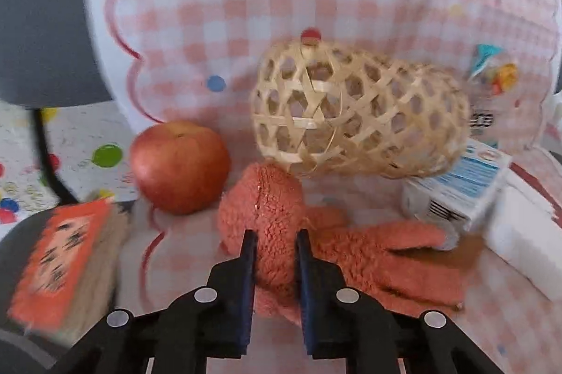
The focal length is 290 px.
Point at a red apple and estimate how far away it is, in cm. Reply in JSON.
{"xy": [179, 161], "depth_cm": 19.3}
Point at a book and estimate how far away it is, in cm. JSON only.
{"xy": [67, 281], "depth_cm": 13.4}
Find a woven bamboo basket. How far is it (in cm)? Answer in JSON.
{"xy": [330, 108], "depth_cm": 11.6}
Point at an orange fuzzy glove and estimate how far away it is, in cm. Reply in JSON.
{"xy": [265, 203], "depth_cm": 11.8}
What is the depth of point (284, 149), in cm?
13.0
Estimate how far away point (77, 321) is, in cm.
12.4
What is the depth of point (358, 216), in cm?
21.5
